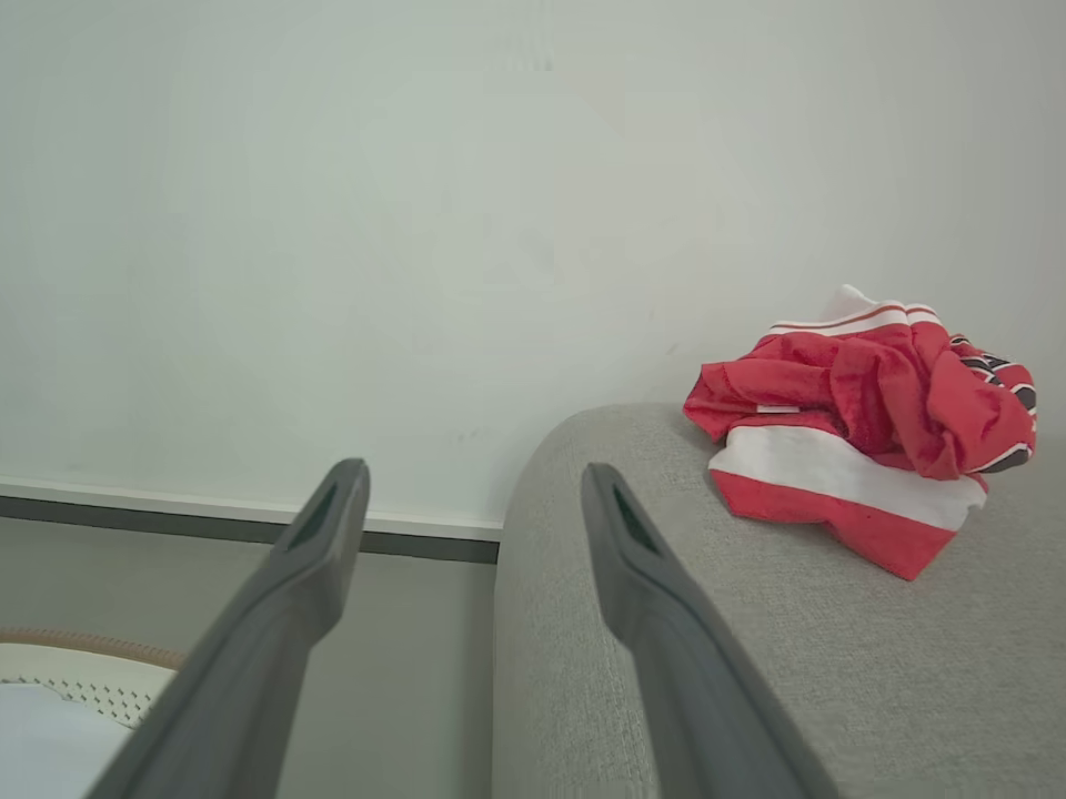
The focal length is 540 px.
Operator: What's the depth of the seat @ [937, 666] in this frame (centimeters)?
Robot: Looks like 23.5 centimeters.
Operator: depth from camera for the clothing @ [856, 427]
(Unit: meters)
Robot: Approximately 0.300 meters.
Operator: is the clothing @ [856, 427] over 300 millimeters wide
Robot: No
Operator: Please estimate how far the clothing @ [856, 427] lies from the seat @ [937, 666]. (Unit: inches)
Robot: Roughly 5.0 inches in a straight line.
